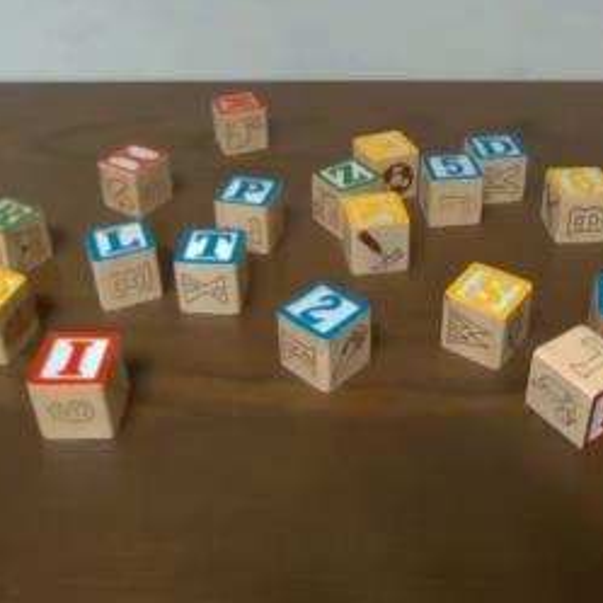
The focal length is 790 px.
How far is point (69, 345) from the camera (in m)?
0.32
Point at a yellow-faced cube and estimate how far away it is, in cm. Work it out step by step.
Position in the image: (487, 299)
Endpoints: (469, 357), (501, 271)
Span in pixels = √((501 − 469)² + (357 − 271)²) = 92 px
Real span ≈ 4.1 cm
Depth = focal length × real span ÷ span in pixels = 790 × 4.1 ÷ 92 = 35.2 cm
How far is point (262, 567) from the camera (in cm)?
26.8
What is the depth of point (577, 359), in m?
0.31
